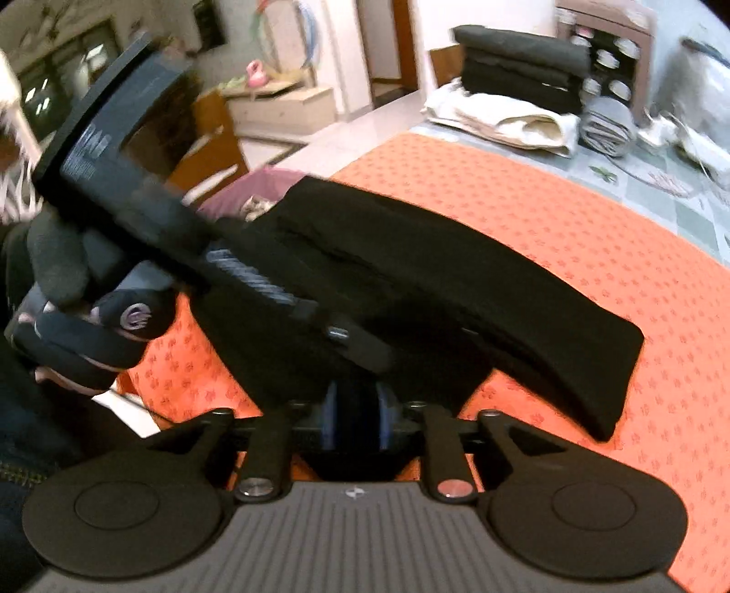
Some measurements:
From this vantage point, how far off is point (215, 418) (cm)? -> 8.2 centimeters
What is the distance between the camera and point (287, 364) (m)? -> 0.281 meters
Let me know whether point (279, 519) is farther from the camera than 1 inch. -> yes
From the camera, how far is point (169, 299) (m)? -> 0.147 meters
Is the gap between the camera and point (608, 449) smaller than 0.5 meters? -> yes
